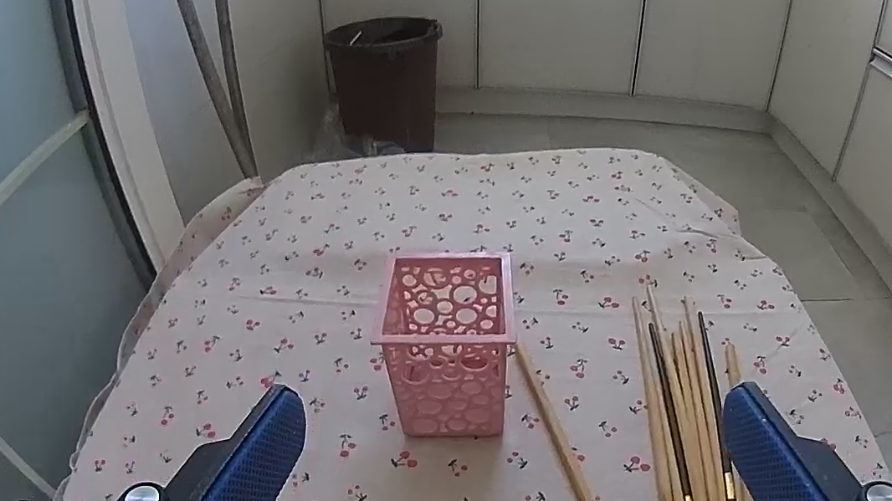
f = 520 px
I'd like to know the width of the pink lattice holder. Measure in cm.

6.9 cm

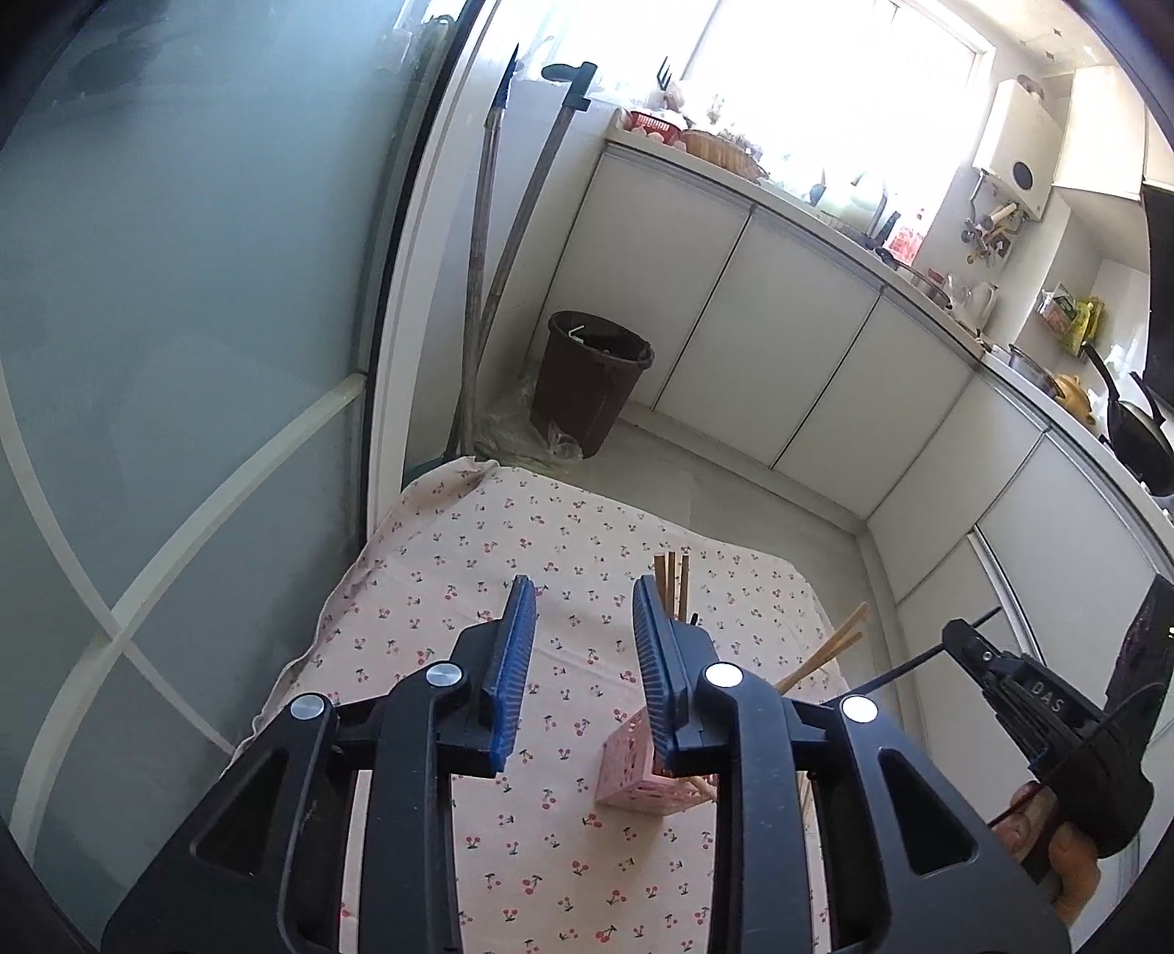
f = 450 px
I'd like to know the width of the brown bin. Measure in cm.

21.4 cm

